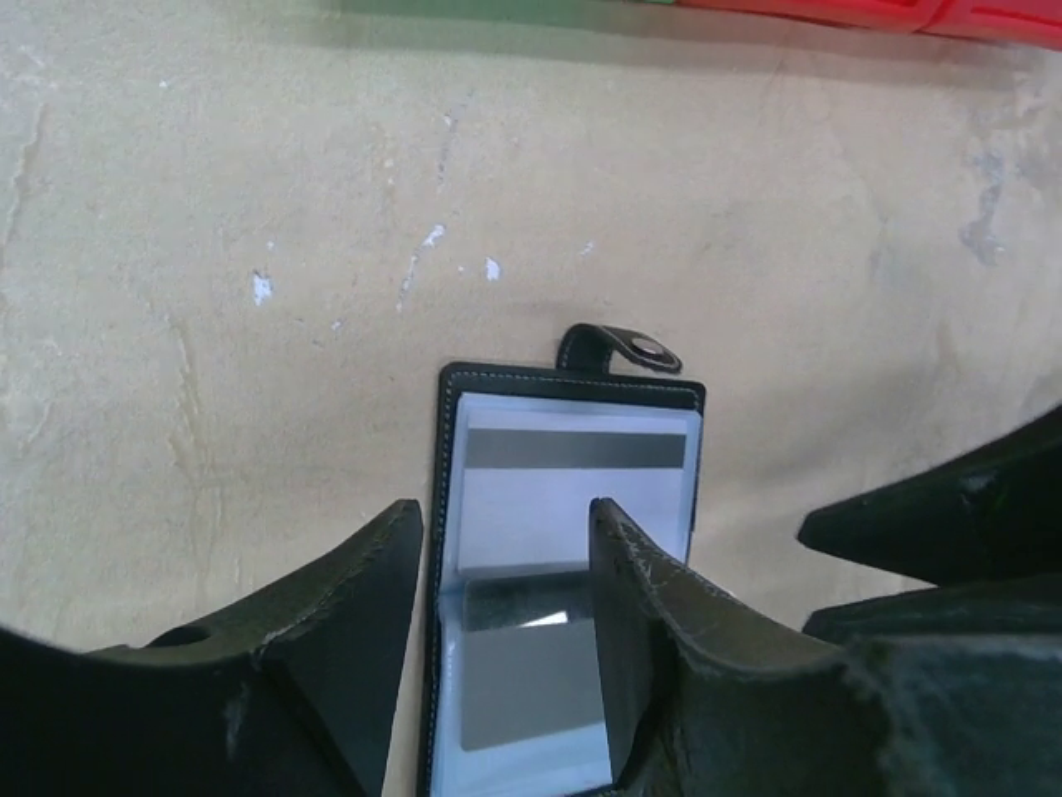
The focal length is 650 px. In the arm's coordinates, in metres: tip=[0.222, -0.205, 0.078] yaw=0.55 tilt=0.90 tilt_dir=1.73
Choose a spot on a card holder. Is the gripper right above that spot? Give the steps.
Card holder: pixel (533, 440)
Spot straight below the gripper: (422, 477)
Gap right in the picture ≈ 0.035 m
Gap up in the picture ≈ 0.011 m
Picture right, in the arm's axes = (cos(yaw), sin(yaw)) = (cos(0.55), sin(0.55)) = (0.853, 0.523)
Picture up, in the arm's axes = (-sin(yaw), cos(yaw)) = (-0.523, 0.853)
Move = gap right × picture right + gap up × picture up = 0.035 × (0.853, 0.523) + 0.011 × (-0.523, 0.853) = (0.024, 0.028) m
New position = tip + move = (0.222, -0.205) + (0.024, 0.028) = (0.246, -0.177) m
Distance to move = √(0.024² + 0.028²) = 0.037 m
Lined up (within 0.02 m)? 0.037 ≥ 0.02, so no
